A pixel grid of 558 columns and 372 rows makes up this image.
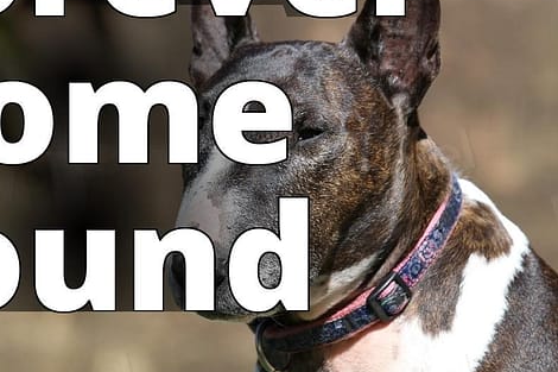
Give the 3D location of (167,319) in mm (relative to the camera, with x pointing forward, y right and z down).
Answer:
(6271, -493, 590)

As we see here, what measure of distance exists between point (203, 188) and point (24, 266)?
3.53 metres

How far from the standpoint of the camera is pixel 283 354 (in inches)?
123

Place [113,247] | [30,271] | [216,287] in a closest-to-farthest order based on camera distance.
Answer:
[216,287]
[113,247]
[30,271]

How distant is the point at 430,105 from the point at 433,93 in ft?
0.18

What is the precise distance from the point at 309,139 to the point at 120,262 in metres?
3.35

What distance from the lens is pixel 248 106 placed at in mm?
2887

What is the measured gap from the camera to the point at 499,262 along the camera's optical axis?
10.1ft

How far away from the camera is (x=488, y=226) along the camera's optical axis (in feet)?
10.3

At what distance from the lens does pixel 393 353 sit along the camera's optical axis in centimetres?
298

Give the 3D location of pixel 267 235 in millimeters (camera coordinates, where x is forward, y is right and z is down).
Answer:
(2793, -22, 99)

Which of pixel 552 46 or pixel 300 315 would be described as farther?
pixel 552 46

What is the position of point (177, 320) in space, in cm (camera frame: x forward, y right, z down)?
(629, -45, 60)

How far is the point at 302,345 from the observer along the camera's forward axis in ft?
10.1

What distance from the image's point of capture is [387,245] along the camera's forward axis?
3.04 meters

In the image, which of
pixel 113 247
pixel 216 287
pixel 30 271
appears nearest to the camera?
pixel 216 287

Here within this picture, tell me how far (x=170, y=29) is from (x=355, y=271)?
140 inches

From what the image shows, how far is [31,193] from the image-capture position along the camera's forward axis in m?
6.43

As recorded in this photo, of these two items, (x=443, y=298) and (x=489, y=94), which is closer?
(x=443, y=298)

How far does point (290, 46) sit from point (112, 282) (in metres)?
1.86

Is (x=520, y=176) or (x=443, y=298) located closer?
(x=443, y=298)

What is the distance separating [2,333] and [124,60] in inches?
53.0

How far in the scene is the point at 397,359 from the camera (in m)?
2.98
